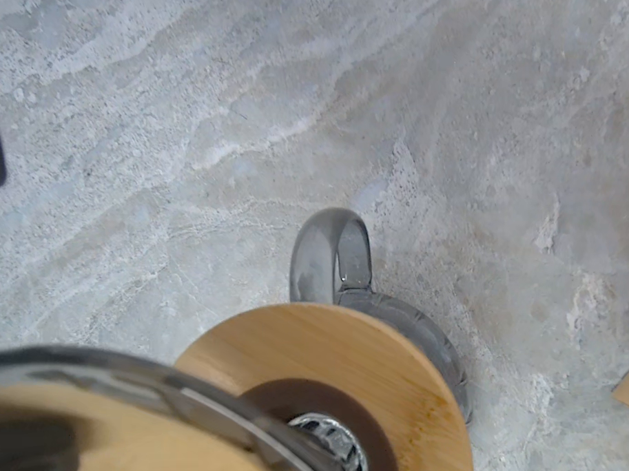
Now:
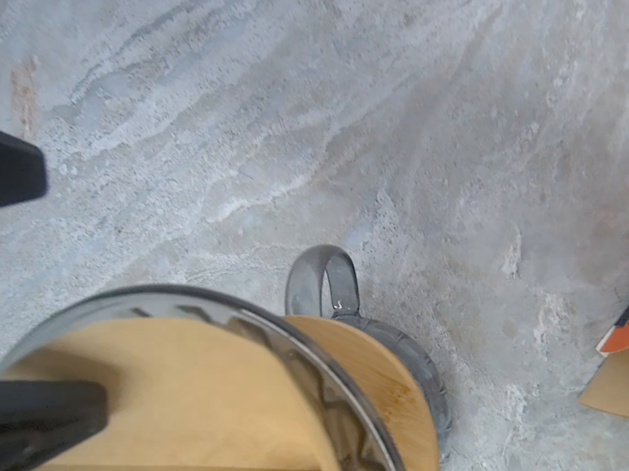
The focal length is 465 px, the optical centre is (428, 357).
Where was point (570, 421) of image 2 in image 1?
[600, 416]
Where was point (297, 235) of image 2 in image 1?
[299, 189]
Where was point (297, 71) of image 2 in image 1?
out of view
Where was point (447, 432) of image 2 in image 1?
[467, 426]
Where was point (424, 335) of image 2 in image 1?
[442, 314]
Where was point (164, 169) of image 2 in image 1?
[140, 101]
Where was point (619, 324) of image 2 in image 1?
out of view
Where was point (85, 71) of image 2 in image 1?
out of view
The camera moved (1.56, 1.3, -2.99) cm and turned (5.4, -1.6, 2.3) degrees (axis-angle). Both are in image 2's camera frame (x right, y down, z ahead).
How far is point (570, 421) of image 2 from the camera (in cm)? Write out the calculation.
In image 1: (600, 416)
Lens distortion: small
With the camera's turn undone = (600, 416) rotated by (-5.4, 1.6, -2.3) degrees = (621, 455)
Parallax in x = 621 - 570 = 51 px
Pixels from centre = 621 - 428 = 193 px
Depth = (focal length · move right - pixels from centre · move ahead) / parallax = (465 · 1.56 - 193 · (-2.99)) / 51 = (725.4 - (-577.07)) / 51 = 1302.47 / 51 = 25.5 cm
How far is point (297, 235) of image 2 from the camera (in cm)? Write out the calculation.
In image 1: (299, 189)
Lens distortion: small, but non-square pixels can throw off triangulation
Estimated depth ≈ 27.4 cm
